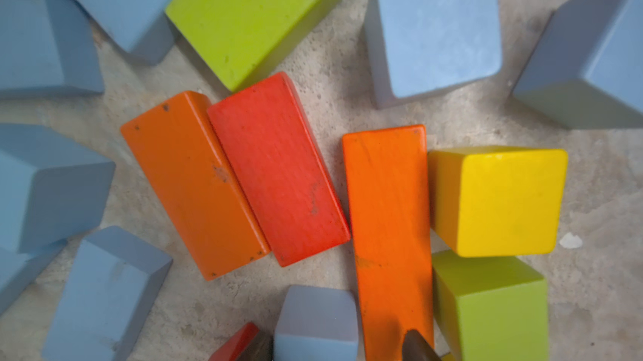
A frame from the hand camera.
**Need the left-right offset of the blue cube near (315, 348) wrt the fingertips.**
0.3 in to the left

